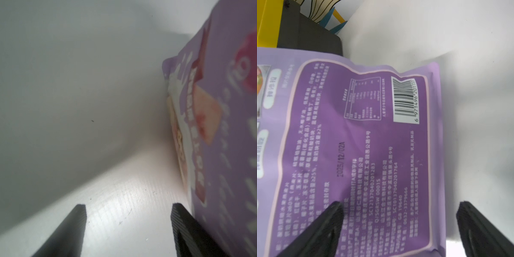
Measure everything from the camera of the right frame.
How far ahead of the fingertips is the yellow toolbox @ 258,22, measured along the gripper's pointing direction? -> ~0.236 meters
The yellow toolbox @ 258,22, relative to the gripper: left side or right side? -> Left
